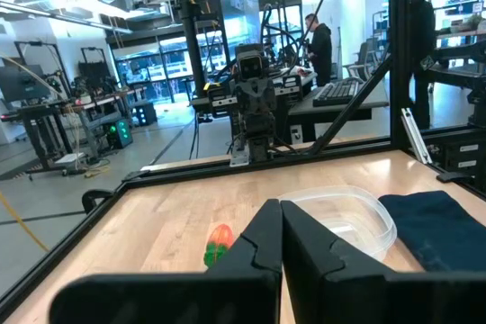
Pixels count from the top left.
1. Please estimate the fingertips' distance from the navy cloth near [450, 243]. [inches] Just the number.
14.6
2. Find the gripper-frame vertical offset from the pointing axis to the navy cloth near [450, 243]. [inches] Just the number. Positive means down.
6.7
